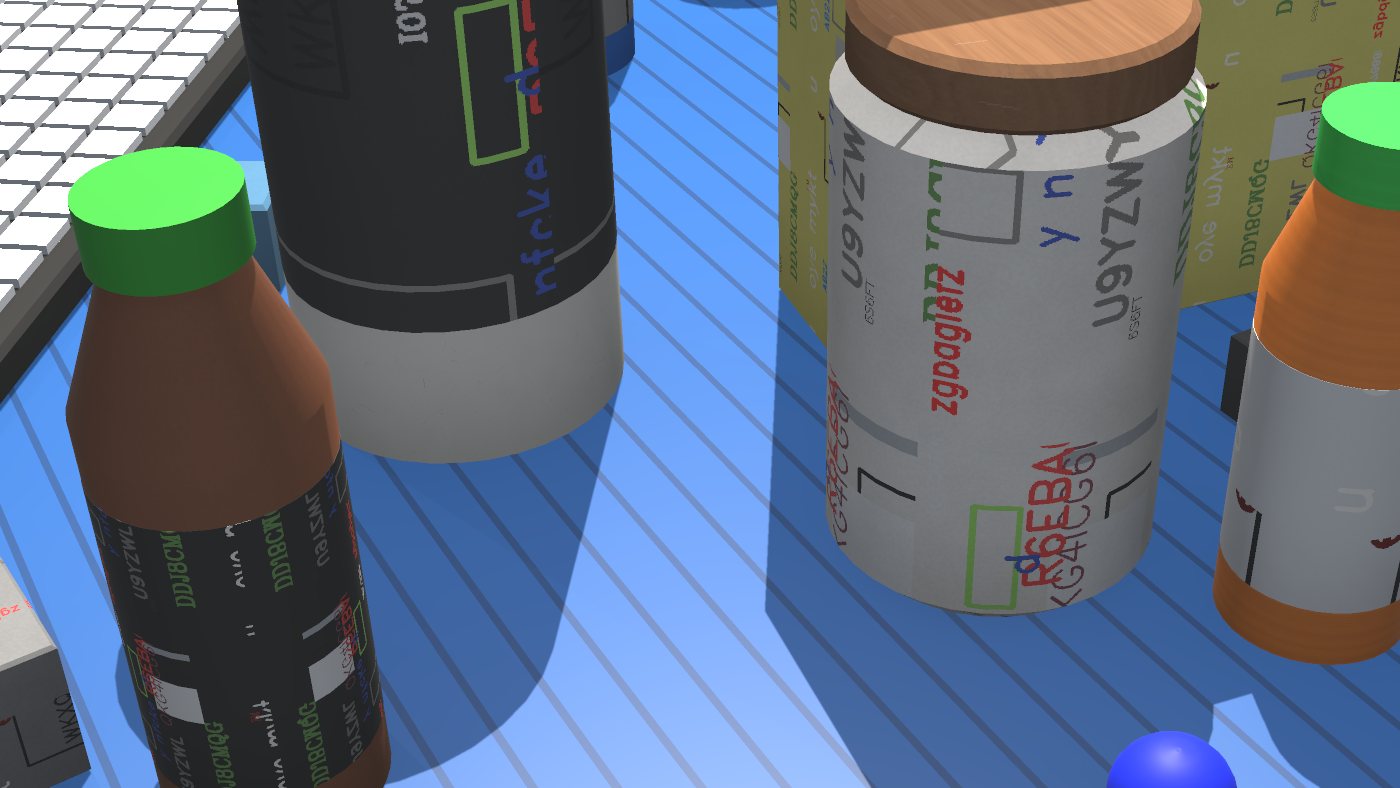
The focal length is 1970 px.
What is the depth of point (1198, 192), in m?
0.538
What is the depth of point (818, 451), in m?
0.509
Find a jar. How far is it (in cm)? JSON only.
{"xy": [1005, 290], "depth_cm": 39.7}
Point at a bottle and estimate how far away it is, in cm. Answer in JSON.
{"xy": [218, 488], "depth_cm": 34.9}
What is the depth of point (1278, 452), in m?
0.415
